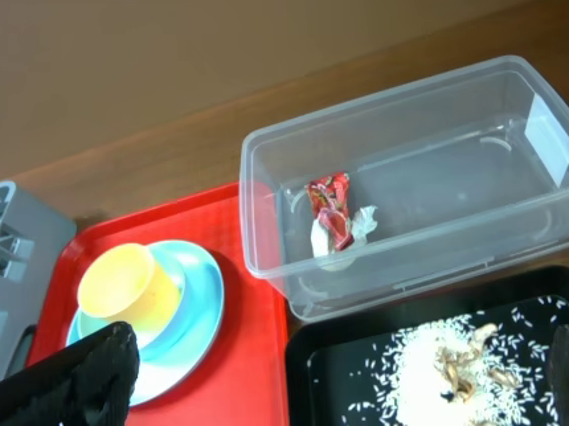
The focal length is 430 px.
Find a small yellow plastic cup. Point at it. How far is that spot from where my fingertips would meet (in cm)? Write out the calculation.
Where the fingertips would meet: pixel (341, 343), depth ~ 9.5 cm
Small yellow plastic cup: pixel (127, 293), depth ~ 39.7 cm
Forward = object depth - fingertip depth = 39.7 - 9.5 = 30.2 cm
Right of the fingertips ~ -20.0 cm
Down from the fingertips ~ 6.5 cm
Distance = sqrt(forward**2 + right**2 + down**2) = sqrt(30.2**2 + (-20.0)**2 + 6.5**2) = 36.8 cm
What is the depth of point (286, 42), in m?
0.643
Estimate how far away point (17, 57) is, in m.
0.581
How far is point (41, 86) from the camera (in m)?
0.618
